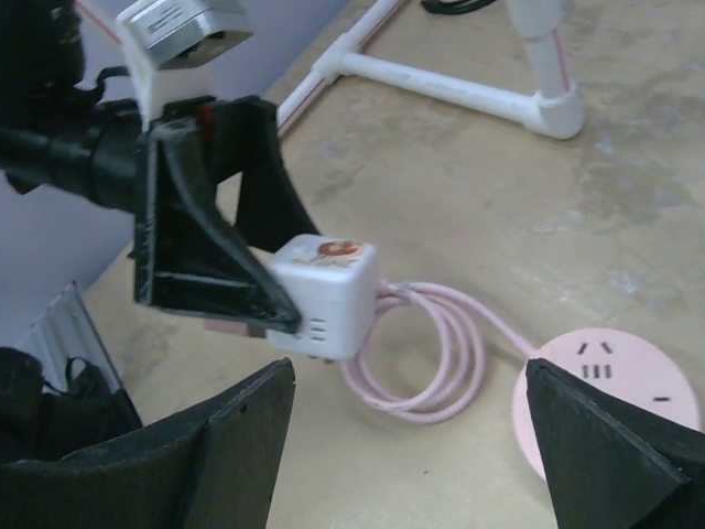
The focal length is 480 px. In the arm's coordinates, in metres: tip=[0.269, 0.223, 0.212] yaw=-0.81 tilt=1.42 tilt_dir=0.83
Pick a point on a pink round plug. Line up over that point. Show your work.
Pink round plug: pixel (613, 358)
Going straight down, the gripper lands at: (552, 472)
Gap right in the picture ~ 0.051 m
Gap up in the picture ~ 0.055 m
Picture right, in the arm's axes = (cos(yaw), sin(yaw)) = (cos(-0.81), sin(-0.81)) = (0.689, -0.724)
Picture up, in the arm's axes = (-sin(yaw), cos(yaw)) = (0.724, 0.689)
Move = gap right * picture right + gap up * picture up = 0.051 * (0.689, -0.724) + 0.055 * (0.724, 0.689) = (0.075, 0.001) m
New position = tip + move = (0.269, 0.223) + (0.075, 0.001) = (0.344, 0.224) m
Length of the move = sqrt(0.075**2 + 0.001**2) = 0.075 m
Lined up before the move (within 0.02 m)? 0.075 >= 0.02, so no
